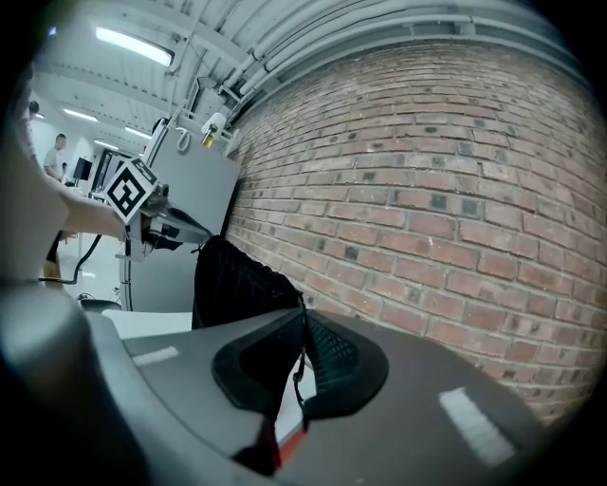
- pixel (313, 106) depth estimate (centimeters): 61.2
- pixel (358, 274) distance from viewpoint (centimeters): 36.3
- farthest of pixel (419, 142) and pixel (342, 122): pixel (342, 122)
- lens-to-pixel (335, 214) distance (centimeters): 43.7
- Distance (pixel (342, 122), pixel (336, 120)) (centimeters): 4.4
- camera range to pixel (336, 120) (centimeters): 50.0
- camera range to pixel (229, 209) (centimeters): 95.6
